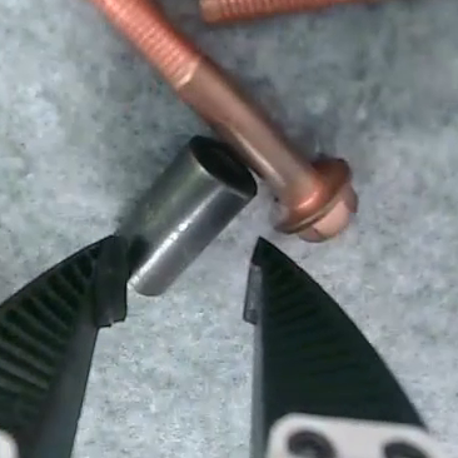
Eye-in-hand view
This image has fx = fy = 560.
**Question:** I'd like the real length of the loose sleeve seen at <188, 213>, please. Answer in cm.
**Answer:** 3.2cm.

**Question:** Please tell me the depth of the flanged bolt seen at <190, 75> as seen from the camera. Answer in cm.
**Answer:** 10.9cm.

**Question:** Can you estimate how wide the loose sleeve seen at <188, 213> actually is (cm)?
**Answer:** 1.6cm.

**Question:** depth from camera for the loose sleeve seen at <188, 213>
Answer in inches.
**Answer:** 4.3in.

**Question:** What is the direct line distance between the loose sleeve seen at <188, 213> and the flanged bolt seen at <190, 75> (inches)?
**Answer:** 1.1in.

